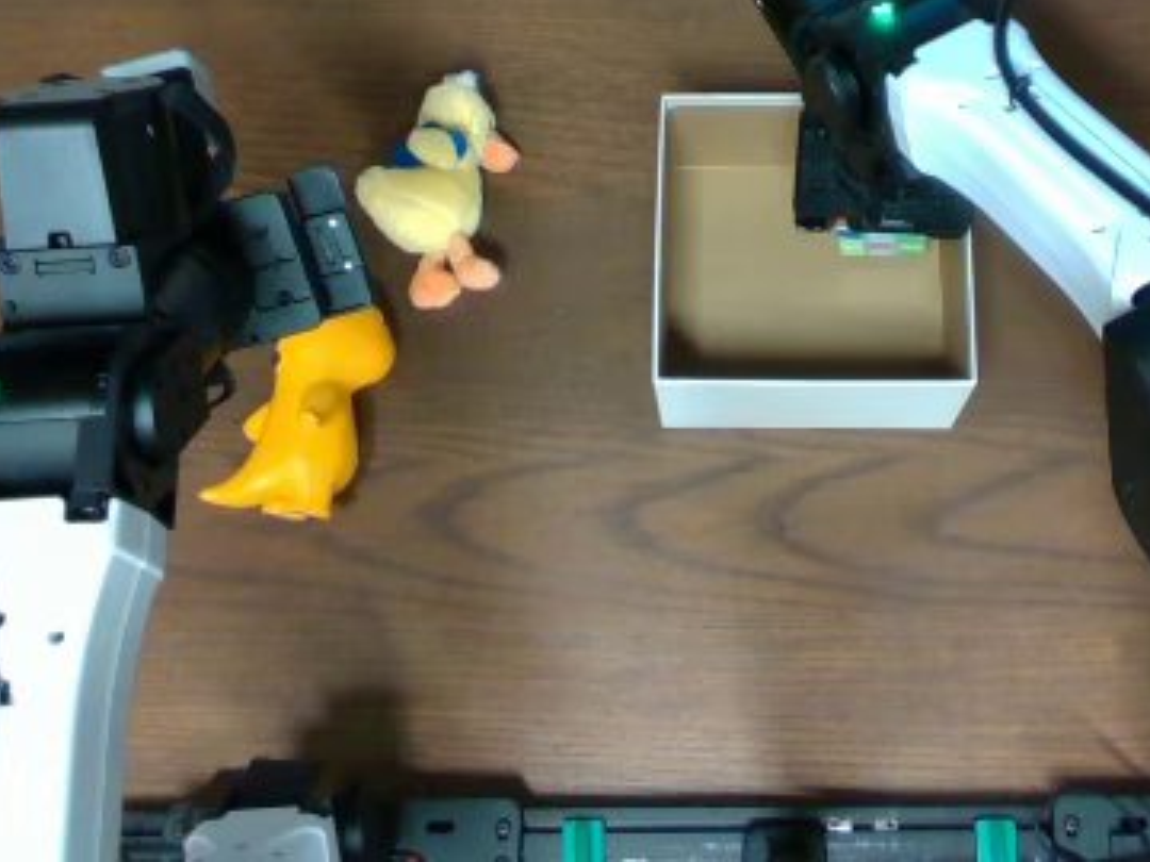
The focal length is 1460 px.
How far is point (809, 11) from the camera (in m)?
0.730
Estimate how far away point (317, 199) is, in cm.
65.4
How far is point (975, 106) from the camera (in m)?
0.603
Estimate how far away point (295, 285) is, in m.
0.637
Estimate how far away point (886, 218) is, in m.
0.822
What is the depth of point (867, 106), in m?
0.670
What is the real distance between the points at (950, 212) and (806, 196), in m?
0.081
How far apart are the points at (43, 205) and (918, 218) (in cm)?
47.4
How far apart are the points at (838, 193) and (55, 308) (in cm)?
44.5
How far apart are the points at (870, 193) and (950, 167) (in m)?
0.157
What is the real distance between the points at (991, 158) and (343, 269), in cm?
29.0
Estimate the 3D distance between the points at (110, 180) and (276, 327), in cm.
14.9
